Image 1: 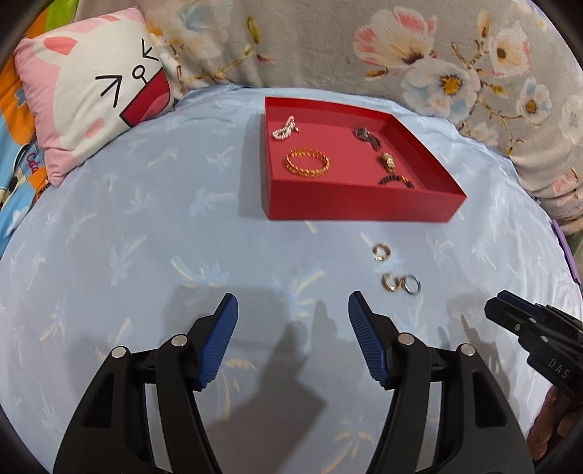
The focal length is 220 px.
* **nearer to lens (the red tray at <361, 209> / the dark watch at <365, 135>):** the red tray
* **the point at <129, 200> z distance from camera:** 21 cm
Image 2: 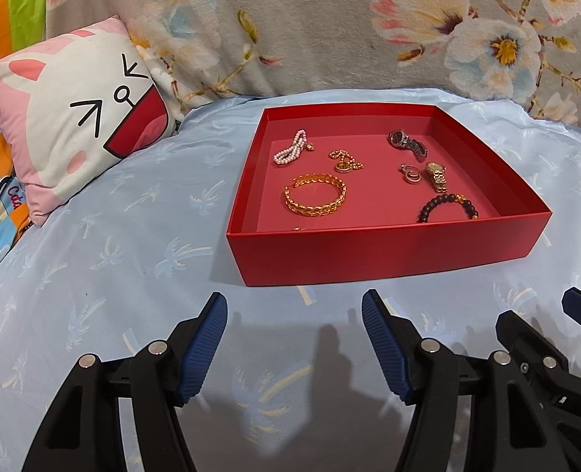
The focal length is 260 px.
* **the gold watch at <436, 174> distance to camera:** 23 cm
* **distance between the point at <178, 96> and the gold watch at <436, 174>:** 52 cm
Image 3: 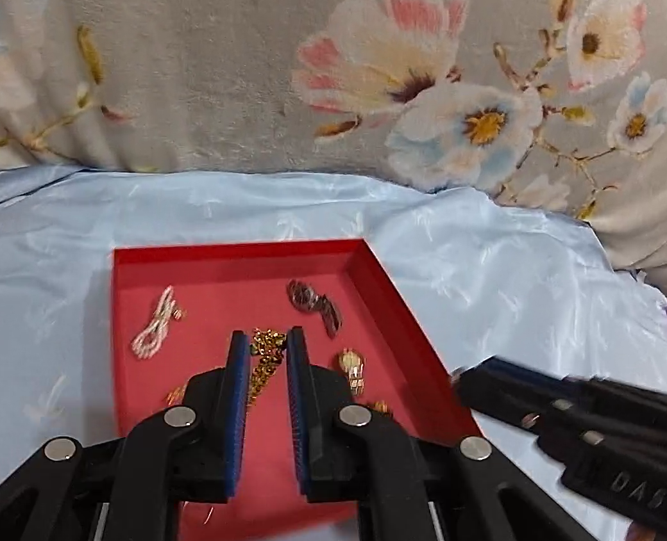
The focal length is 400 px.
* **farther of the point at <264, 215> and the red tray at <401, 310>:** the point at <264, 215>
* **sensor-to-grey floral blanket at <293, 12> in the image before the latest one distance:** 32 cm
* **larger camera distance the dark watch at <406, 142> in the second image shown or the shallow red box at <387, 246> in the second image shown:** the dark watch
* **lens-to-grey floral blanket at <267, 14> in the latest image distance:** 32 cm
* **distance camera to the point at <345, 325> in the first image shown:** 16 cm
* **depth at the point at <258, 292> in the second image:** 17 cm
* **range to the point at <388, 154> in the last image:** 50 cm
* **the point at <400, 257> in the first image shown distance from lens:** 21 cm
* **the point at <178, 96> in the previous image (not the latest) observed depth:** 47 cm
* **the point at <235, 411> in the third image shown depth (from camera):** 8 cm
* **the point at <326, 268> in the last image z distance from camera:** 41 cm
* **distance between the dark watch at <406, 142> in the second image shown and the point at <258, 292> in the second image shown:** 26 cm
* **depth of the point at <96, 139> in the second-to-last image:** 32 cm
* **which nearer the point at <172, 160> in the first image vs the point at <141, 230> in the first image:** the point at <141, 230> in the first image
